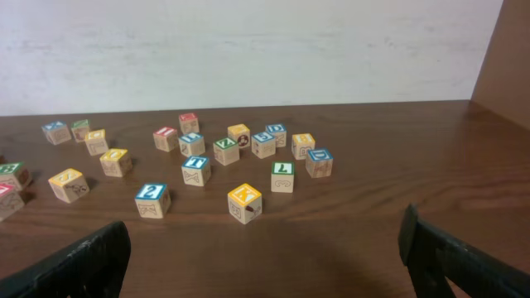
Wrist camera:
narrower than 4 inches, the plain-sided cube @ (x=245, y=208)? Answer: yep
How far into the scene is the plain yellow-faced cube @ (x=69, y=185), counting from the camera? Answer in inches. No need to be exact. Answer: 13
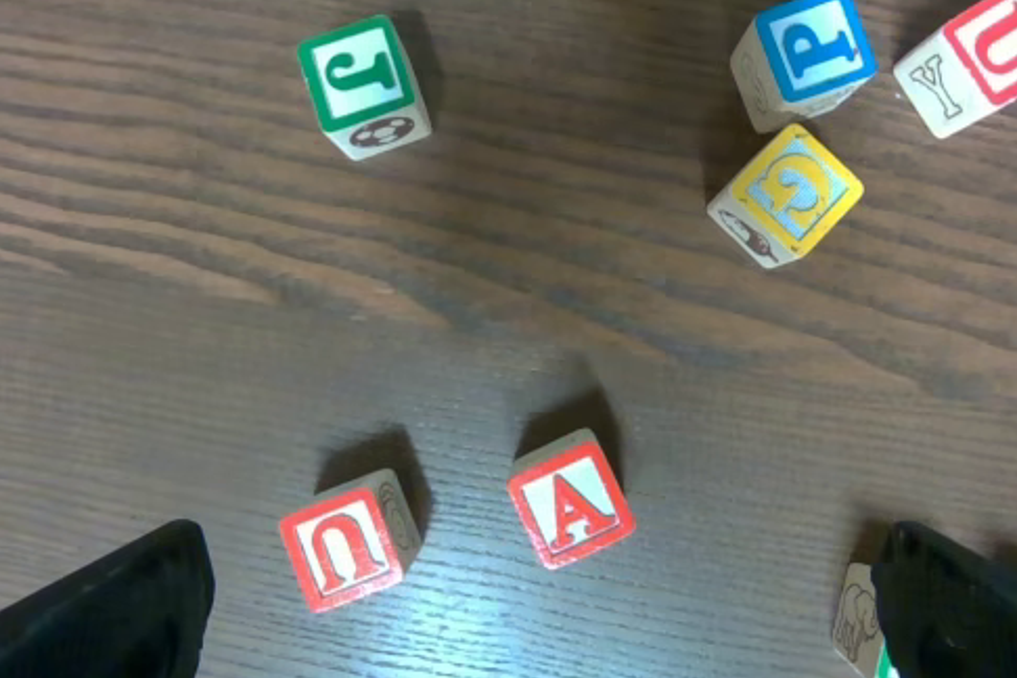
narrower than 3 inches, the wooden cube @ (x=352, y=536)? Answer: yep
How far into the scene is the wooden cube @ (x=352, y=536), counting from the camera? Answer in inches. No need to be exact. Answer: 8
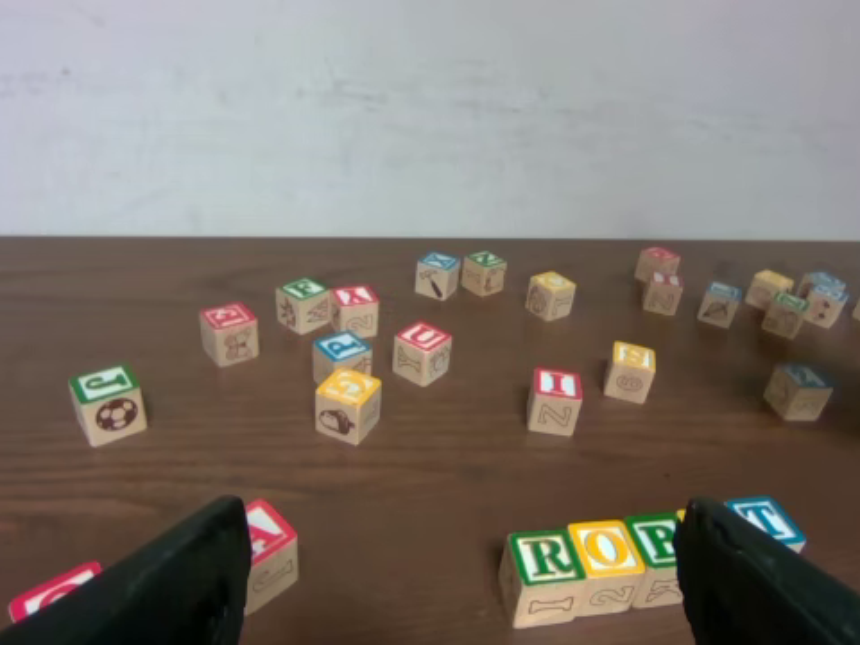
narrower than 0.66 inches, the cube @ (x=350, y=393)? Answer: nope
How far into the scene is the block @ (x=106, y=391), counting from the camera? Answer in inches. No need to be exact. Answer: 13
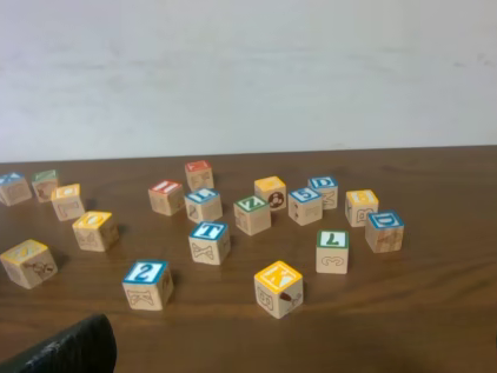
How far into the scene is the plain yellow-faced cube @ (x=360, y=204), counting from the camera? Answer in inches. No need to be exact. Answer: 17
